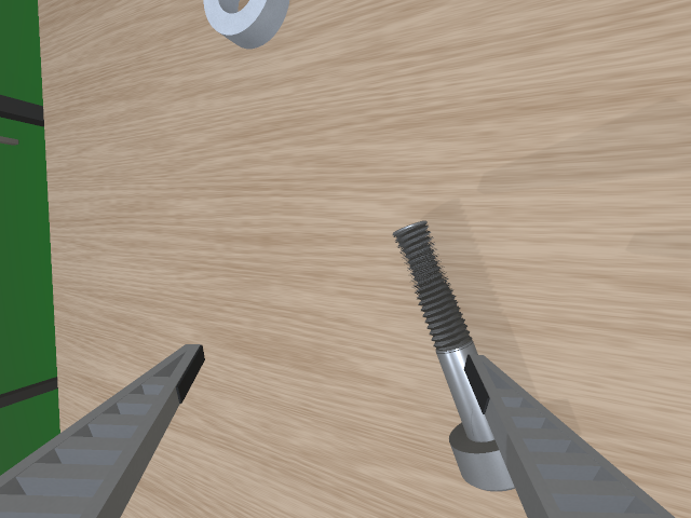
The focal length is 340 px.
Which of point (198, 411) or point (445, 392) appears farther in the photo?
point (198, 411)

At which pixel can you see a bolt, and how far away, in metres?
[452, 354], 0.166 metres

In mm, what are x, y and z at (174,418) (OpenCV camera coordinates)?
(-153, 142, 305)

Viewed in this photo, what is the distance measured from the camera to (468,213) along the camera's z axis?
0.185m

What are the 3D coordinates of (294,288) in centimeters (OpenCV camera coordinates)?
(-3.6, 2.1, 23.9)

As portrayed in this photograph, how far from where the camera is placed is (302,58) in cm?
22.3

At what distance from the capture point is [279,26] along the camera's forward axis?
0.228 m

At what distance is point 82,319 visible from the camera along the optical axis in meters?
0.361

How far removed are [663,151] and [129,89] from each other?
378 mm

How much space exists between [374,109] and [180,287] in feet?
0.695

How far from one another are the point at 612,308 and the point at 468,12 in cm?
16.5

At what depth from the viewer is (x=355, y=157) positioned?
0.694ft

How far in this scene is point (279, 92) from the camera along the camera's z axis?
0.233 m

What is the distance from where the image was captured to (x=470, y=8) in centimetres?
17.8

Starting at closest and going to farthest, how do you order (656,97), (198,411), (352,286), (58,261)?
(656,97) → (352,286) → (198,411) → (58,261)

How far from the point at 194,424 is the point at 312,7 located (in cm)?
33.1

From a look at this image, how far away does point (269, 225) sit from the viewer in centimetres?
24.4

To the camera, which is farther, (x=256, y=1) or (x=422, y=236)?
(x=256, y=1)
